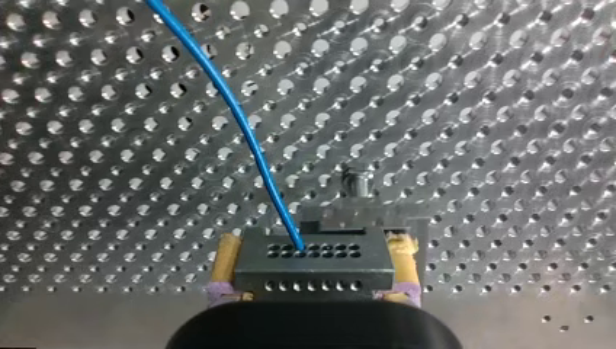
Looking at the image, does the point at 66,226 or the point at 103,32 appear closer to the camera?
the point at 103,32

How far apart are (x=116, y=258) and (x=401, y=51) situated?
0.24 metres

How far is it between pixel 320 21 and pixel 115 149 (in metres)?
0.14

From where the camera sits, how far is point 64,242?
0.31m

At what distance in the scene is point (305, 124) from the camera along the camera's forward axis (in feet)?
0.83

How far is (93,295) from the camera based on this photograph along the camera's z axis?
0.33m

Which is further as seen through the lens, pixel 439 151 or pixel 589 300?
pixel 589 300

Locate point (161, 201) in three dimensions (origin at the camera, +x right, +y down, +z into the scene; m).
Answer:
(-0.096, 0.010, 0.286)

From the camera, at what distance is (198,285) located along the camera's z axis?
1.057 ft

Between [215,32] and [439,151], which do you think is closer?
[215,32]

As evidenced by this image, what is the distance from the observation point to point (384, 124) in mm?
249

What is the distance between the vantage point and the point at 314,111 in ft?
0.81

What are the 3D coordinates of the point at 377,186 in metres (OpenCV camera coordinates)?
(0.042, 0.000, 0.270)

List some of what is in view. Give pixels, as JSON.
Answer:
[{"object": "black connector", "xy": [313, 255]}]

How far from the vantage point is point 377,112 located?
0.24 meters

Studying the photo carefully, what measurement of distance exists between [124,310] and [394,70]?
0.879 feet

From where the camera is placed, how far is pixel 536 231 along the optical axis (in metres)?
0.28

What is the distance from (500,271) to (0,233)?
0.35 metres
